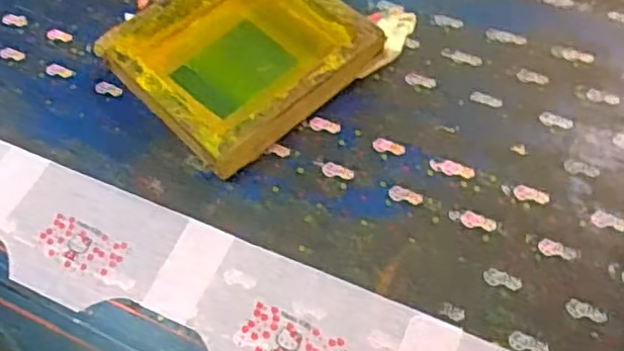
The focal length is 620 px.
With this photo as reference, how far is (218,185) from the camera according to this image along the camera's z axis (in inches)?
26.59

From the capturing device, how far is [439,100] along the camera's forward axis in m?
0.725

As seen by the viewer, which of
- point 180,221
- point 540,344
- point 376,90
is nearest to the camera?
point 540,344

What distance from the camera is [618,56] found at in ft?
2.463

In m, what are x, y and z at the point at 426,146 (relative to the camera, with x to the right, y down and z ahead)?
(0.125, -0.032, 0.691)

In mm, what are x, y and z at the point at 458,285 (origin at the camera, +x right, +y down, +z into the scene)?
(138, 105, 596)

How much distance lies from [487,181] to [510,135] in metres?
0.069

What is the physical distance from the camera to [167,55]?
77.6 centimetres

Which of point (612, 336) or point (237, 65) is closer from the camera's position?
point (612, 336)

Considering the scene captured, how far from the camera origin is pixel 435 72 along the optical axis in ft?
2.456

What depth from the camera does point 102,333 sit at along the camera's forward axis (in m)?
0.596

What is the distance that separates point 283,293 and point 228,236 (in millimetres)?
87

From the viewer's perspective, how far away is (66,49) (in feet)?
2.667

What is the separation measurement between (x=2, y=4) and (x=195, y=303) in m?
0.559

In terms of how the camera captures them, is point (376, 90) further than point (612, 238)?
Yes

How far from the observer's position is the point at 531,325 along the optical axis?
575 millimetres

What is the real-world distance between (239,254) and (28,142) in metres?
0.304

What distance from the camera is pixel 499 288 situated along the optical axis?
0.594 metres

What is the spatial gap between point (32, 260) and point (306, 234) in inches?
11.22

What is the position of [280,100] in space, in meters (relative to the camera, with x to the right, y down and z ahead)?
(-0.035, -0.081, 0.677)

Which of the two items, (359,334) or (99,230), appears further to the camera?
(99,230)

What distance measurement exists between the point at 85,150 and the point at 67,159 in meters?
0.023

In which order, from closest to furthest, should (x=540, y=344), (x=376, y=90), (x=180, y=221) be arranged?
1. (x=540, y=344)
2. (x=180, y=221)
3. (x=376, y=90)
